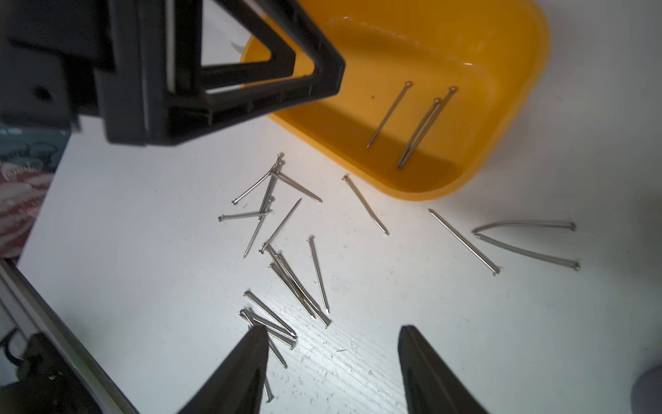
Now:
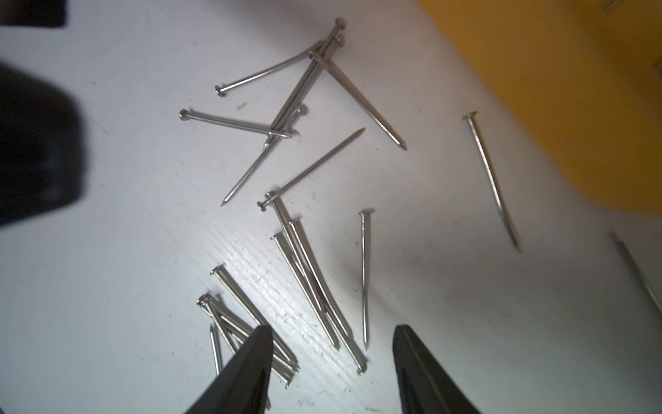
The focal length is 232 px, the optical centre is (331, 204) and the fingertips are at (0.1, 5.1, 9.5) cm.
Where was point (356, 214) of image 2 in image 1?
[306, 241]
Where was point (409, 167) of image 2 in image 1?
[325, 209]
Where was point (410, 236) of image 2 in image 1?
[334, 244]
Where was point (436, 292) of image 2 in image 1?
[355, 270]
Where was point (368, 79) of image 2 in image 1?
[297, 175]
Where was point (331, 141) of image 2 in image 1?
[288, 209]
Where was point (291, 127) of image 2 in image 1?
[269, 208]
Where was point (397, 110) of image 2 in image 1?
[313, 185]
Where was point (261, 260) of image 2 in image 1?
[267, 281]
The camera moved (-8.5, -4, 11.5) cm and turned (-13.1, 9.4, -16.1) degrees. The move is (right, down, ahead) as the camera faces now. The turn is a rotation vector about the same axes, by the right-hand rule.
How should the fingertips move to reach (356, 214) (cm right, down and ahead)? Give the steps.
In image 1: (306, 241)
Lens distortion: small
Corrected for the turn = (306, 241) rotated by (13.1, -9.4, 16.1) degrees = (265, 174)
Disparity in x = 265 - 356 = -91 px
Pixels from centre = 265 - 331 = -66 px
Depth = (focal length * move right - pixels from centre * move ahead) / disparity = (232 * (-8.5) - (-66) * 11.5) / (-91) = (-1972 - (-759)) / (-91) = -1213 / (-91) = 13.3 cm
Right of the camera = (x - centre x) * depth / focal length = (356 - 331) * 13.3 / 232 = 1.4 cm
Down from the camera = (y - centre y) * depth / focal length = (214 - 204) * 13.3 / 232 = 0.6 cm
From the fingertips = (right, down, depth) - fingertips = (1.4, 0.6, 13.3) - (0.1, 5.1, 9.5) = (1.3, -4.5, 3.8) cm
Between the fingers? no
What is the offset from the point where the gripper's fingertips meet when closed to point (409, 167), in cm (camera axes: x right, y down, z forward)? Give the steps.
In image 1: (325, 209)
Lens distortion: small
Corrected for the turn = (325, 209) rotated by (13.1, -9.4, 16.1) degrees = (293, 148)
Disparity in x = 293 - 409 = -116 px
Pixels from centre = 293 - 331 = -38 px
Depth = (focal length * move right - pixels from centre * move ahead) / disparity = (232 * (-8.5) - (-38) * 11.5) / (-116) = (-1972 - (-437)) / (-116) = -1535 / (-116) = 13.2 cm
Right of the camera = (x - centre x) * depth / focal length = (409 - 331) * 13.2 / 232 = 4.4 cm
Down from the camera = (y - centre y) * depth / focal length = (167 - 204) * 13.2 / 232 = -2.1 cm
From the fingertips = (right, down, depth) - fingertips = (4.4, -2.1, 13.2) - (0.1, 5.1, 9.5) = (4.3, -7.2, 3.7) cm
Between the fingers? no
